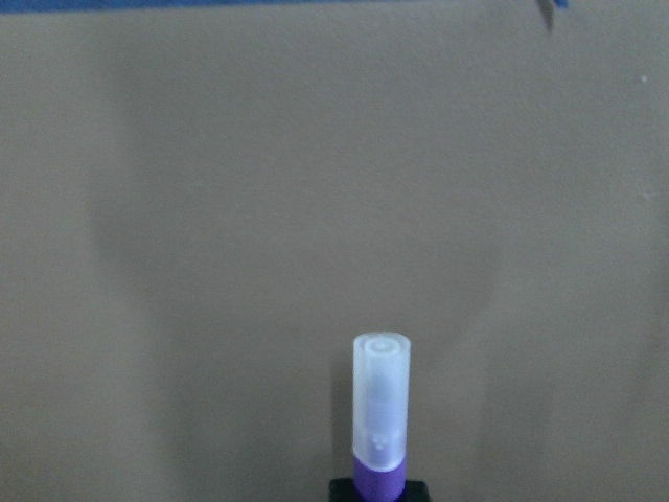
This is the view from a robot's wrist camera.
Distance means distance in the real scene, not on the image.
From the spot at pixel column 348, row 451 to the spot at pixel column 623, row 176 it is 14.1 cm.
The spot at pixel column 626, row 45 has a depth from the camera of 15.0 cm.
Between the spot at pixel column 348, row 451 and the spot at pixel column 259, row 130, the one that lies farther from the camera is the spot at pixel column 348, row 451.
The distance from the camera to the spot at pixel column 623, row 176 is 16.0 cm.
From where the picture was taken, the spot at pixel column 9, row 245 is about 17.9 cm away.
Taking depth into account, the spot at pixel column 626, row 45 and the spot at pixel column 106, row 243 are 18.7 cm apart.
